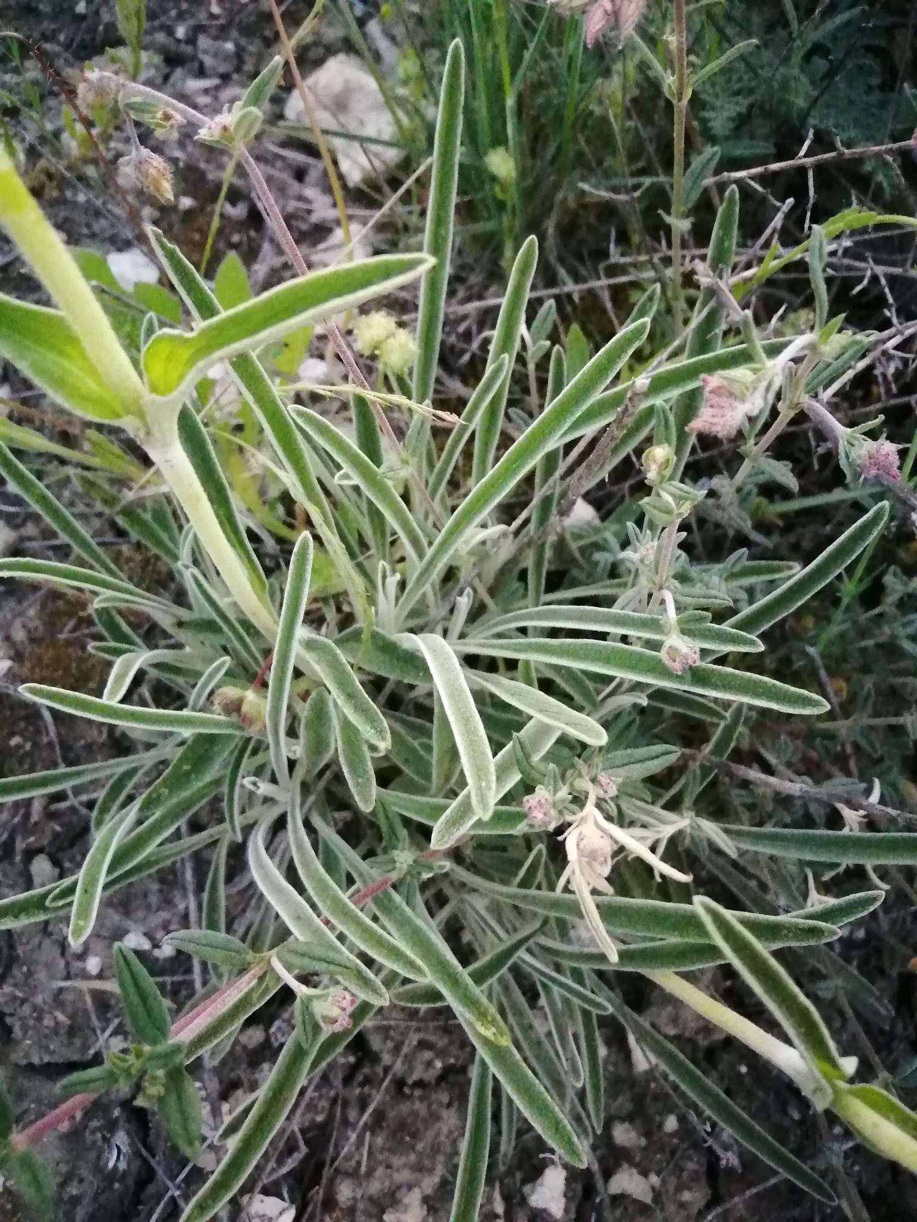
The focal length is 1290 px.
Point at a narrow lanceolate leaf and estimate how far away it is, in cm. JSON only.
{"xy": [653, 670], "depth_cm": 25.4}
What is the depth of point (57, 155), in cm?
38.0
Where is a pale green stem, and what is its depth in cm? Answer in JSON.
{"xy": [207, 524], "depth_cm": 21.9}
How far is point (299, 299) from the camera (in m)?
0.18
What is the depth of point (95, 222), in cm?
37.9
